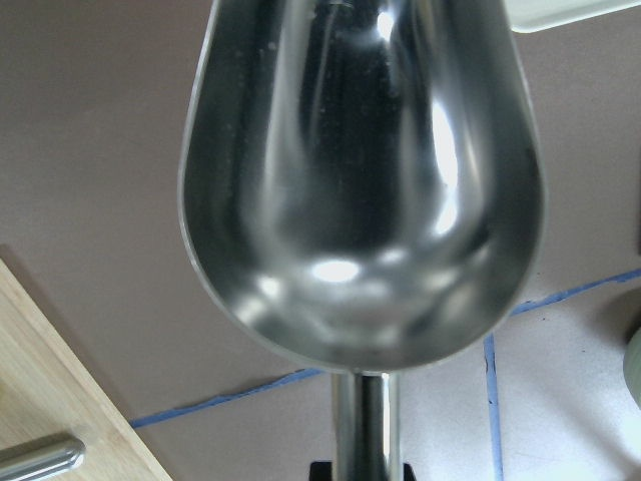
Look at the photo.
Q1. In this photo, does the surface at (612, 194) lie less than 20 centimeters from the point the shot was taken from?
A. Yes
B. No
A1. B. No

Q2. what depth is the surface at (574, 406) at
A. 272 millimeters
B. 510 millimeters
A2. B. 510 millimeters

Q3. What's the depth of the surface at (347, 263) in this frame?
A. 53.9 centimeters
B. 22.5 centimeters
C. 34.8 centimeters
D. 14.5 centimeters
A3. D. 14.5 centimeters

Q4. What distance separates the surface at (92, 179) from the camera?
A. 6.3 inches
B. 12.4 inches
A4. B. 12.4 inches

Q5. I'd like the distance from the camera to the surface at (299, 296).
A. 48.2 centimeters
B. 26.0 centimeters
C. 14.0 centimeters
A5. C. 14.0 centimeters

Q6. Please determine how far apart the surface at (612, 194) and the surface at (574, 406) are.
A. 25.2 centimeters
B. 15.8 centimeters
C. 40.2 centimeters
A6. A. 25.2 centimeters

